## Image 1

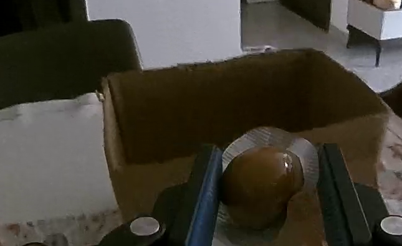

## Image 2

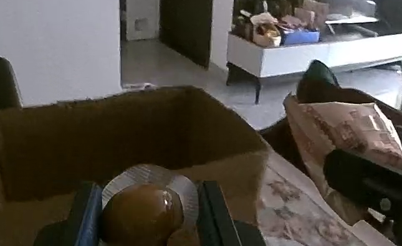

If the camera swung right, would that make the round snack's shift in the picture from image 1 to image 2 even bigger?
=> Yes
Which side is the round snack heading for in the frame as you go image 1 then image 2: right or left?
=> Left
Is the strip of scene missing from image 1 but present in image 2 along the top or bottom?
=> Top
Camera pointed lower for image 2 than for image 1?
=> No
